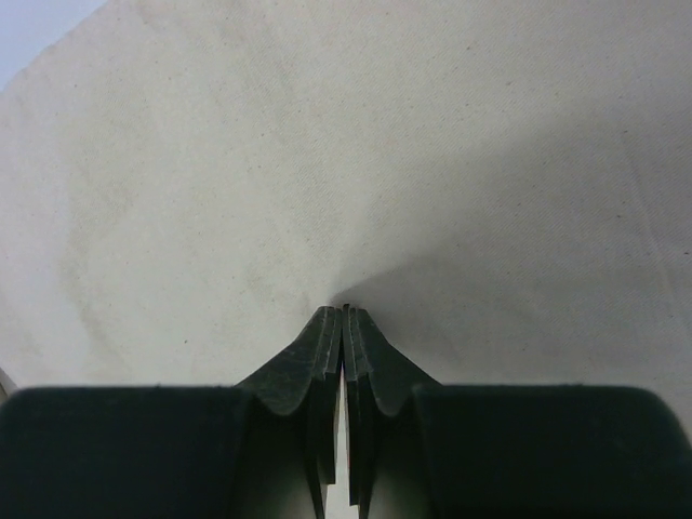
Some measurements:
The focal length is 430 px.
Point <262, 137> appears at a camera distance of 0.137 m.
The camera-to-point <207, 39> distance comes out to 0.133 m.
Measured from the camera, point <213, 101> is 0.138 m away.
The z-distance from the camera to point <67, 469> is 0.030 m.
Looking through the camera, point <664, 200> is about 0.106 m away.
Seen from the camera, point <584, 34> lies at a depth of 0.103 m.
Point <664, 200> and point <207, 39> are 0.136 m apart.
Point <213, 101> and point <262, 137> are 0.020 m apart.
